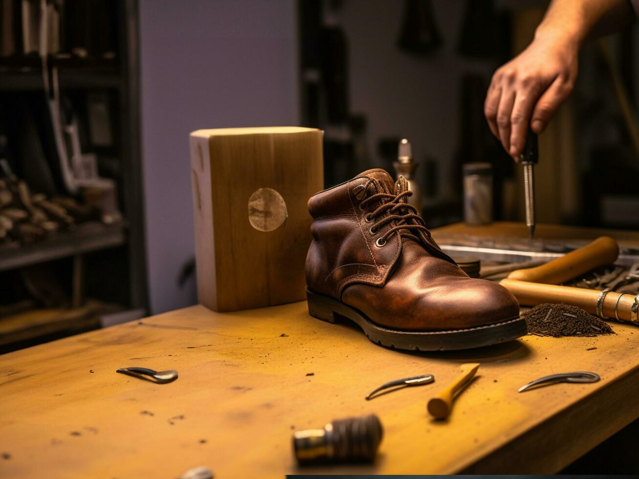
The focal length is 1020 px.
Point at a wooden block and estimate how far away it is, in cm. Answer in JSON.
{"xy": [253, 213], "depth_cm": 132.2}
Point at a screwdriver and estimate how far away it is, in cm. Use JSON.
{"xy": [529, 179], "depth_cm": 148.2}
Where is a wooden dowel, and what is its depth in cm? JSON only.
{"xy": [572, 263], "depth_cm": 135.5}
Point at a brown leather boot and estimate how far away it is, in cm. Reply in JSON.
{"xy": [396, 272], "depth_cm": 115.7}
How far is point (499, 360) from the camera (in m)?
1.088
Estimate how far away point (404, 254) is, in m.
1.165
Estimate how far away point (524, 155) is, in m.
1.468
